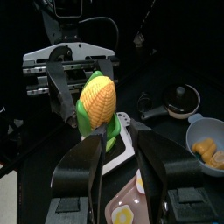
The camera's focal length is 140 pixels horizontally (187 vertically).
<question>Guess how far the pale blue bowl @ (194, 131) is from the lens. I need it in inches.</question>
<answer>about 16.1 in</answer>
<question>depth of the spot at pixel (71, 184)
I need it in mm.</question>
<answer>about 70 mm</answer>
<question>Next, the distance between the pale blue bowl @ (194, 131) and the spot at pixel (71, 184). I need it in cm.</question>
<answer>about 43.4 cm</answer>
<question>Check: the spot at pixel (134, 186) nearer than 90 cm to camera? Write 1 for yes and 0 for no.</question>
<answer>1</answer>
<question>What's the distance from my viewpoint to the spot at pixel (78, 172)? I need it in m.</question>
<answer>about 0.072 m</answer>
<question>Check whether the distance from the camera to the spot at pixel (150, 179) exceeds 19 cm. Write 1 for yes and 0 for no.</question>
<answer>0</answer>
